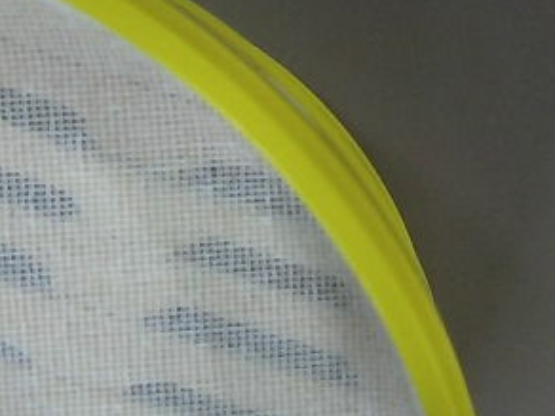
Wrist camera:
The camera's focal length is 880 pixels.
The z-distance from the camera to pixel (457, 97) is 23.8 cm.
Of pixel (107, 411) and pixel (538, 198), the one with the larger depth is pixel (538, 198).
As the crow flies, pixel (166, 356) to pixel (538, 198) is 11.6 cm.
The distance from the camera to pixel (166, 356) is 17.9 cm.
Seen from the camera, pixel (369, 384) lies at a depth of 16.6 cm.
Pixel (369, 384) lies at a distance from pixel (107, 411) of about 5.4 cm.
